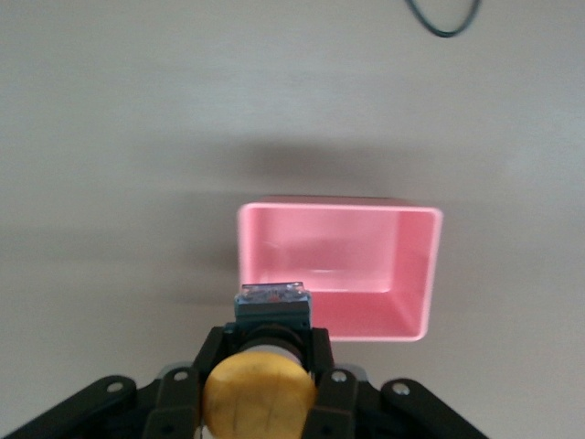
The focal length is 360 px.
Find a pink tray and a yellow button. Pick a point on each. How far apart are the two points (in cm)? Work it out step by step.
Pink tray: at (338, 269), depth ≈ 33.3 cm
Yellow button: at (258, 398), depth ≈ 11.1 cm
Gap in the image plane ≈ 5.4 cm
Depth gap = 33.3 - 11.1 = 22.2 cm
Straight-line distance = sqrt(gap in the image plane^2 + depth gap^2) = sqrt(5.4^2 + 22.2^2) = 22.8 cm
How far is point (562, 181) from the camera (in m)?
0.32
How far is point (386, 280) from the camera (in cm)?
33.7
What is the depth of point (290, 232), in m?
0.32
